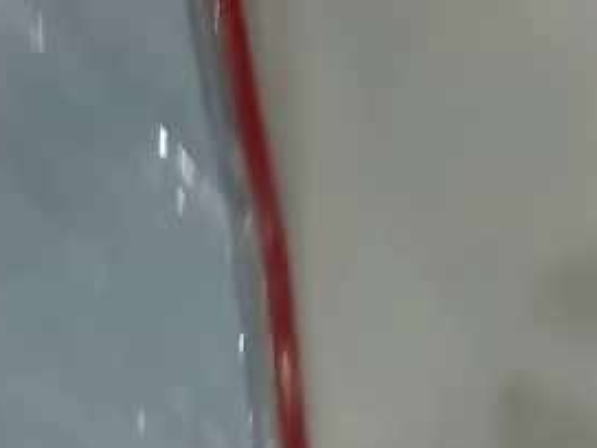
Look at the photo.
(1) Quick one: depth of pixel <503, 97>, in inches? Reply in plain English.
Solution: The distance from the camera to pixel <503, 97> is 19.5in.
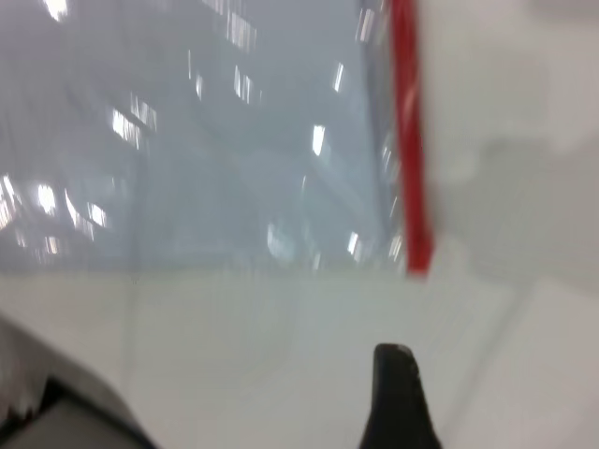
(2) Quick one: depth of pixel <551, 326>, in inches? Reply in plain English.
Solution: The distance from the camera to pixel <551, 326> is 9.4in.
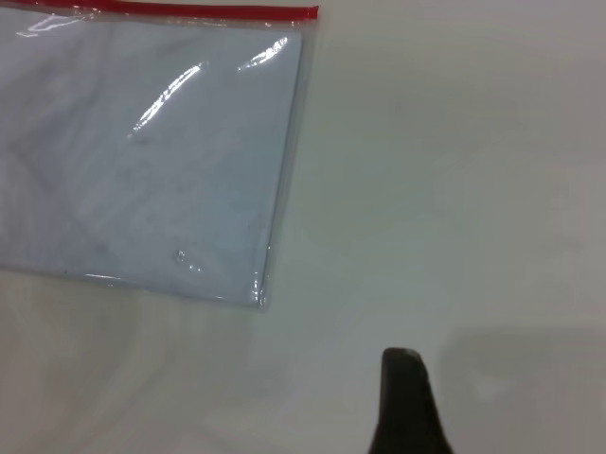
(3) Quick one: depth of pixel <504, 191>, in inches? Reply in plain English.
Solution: The distance from the camera to pixel <504, 191> is 15.8in.
